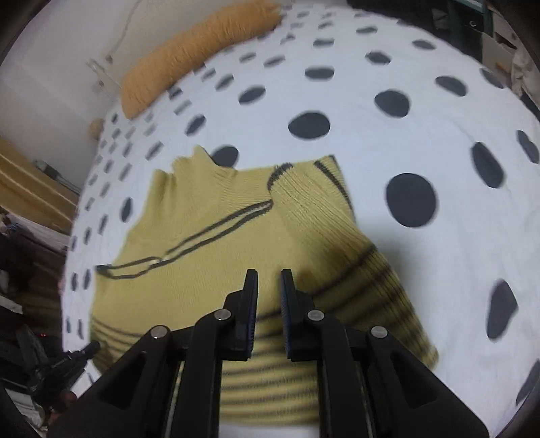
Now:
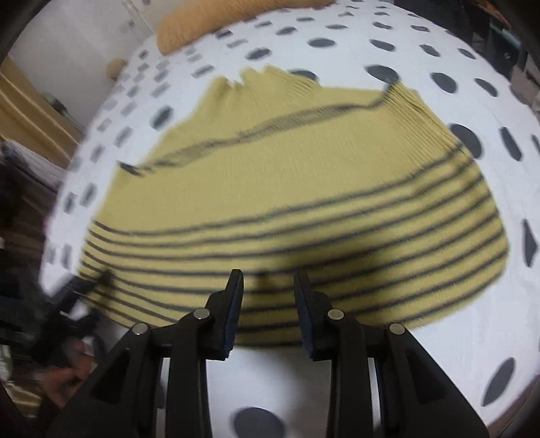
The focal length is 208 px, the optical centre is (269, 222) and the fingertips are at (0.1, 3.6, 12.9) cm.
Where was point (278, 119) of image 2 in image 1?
[201, 228]
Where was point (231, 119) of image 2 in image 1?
[168, 225]
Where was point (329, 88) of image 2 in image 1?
[246, 173]
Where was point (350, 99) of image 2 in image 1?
[261, 193]
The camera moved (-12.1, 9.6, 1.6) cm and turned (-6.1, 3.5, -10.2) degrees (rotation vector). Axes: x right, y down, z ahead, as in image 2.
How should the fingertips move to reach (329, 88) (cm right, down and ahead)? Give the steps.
Same point in image 1: (246, 173)
Lens distortion: too large to triangulate
Depth by eye ≈ 24.2 cm
Right of the camera ≈ 8.5 cm
Down from the camera ≈ -19.0 cm
From the fingertips = (right, down, depth) - fingertips = (8.5, -19.0, 24.2) - (0.1, 3.6, 12.9) = (8.4, -22.6, 11.3) cm
Would the fingertips close on that exact spot? no
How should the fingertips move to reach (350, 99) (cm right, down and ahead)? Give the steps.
Same point in image 1: (261, 193)
Lens distortion: too large to triangulate
Depth by eye ≈ 22.1 cm
Right of the camera ≈ 10.5 cm
Down from the camera ≈ -15.9 cm
From the fingertips = (right, down, depth) - fingertips = (10.5, -15.9, 22.1) - (0.1, 3.6, 12.9) = (10.4, -19.5, 9.2) cm
Would the fingertips close on that exact spot? no
